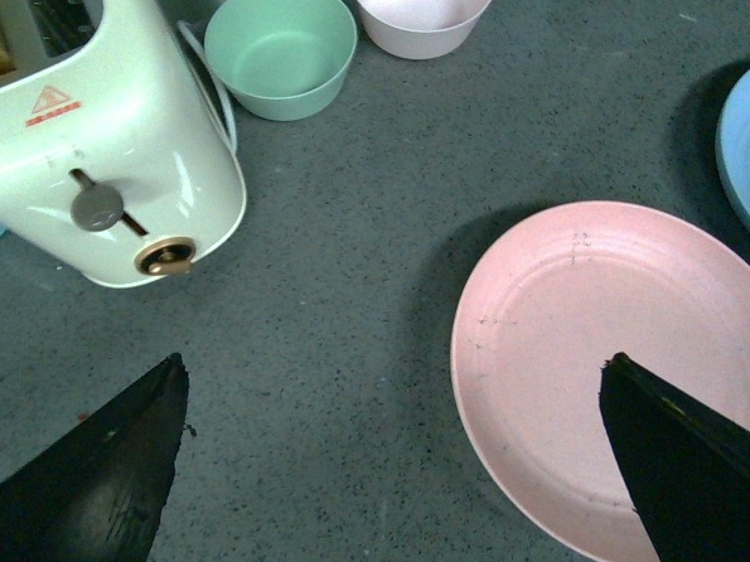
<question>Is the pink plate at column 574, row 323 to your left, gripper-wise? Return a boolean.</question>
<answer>false</answer>
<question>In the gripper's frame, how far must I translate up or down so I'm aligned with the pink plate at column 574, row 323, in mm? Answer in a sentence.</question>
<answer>The up/down move of the end effector in its own frame that lines it up with the pink plate at column 574, row 323 is 136 millimeters down.</answer>
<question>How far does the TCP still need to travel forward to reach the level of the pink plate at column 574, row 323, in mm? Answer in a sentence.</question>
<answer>In the gripper's forward direction, the gap from the tips to the pink plate at column 574, row 323 measures 201 millimeters.</answer>
